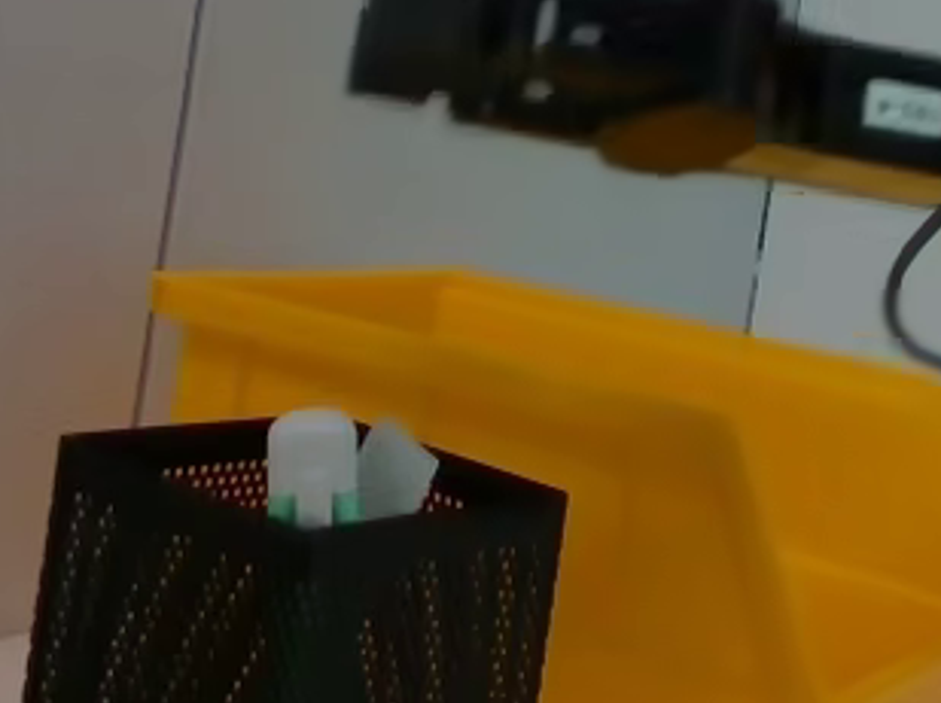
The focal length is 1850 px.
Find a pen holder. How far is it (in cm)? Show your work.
Location: (236, 664)
Endpoints: (38, 608), (539, 677)
Apparent size = √((539 − 38)² + (677 − 608)²) = 506 px
Actual size ≈ 9.6 cm
Depth = focal length × actual size / apparent size = 1850 × 9.6 / 506 = 35.1 cm
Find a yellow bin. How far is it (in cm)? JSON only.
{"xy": [790, 604], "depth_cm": 41.9}
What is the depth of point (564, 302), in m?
0.604
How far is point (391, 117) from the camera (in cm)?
67.8
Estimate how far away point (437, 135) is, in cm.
70.3
